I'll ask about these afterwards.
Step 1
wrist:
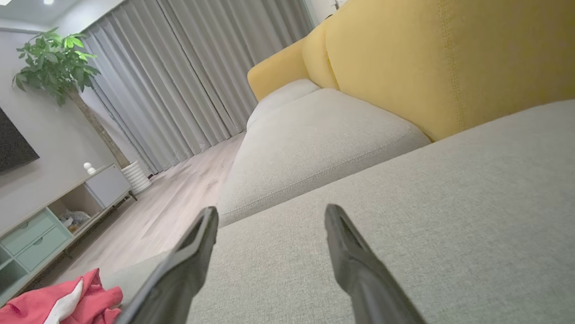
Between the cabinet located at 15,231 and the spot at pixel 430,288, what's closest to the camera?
The spot at pixel 430,288.
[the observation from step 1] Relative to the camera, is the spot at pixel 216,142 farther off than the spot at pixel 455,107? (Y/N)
Y.
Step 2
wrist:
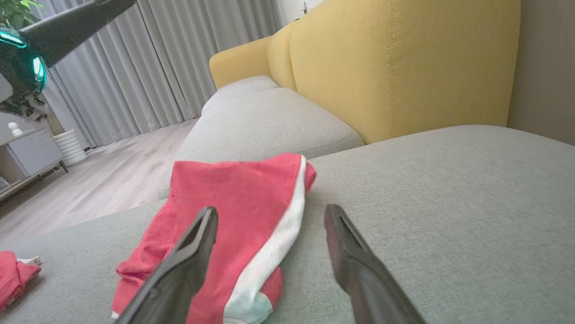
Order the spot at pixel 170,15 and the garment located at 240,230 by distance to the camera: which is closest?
The garment located at 240,230.
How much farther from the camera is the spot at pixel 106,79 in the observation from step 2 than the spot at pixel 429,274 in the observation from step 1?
310.6cm.
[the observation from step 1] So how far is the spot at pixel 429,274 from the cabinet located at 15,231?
252.0cm.
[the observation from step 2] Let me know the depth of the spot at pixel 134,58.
331.3cm.
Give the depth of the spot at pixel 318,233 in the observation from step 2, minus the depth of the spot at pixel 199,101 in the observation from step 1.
-340.4cm.
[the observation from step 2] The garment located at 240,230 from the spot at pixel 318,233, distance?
8.3cm.
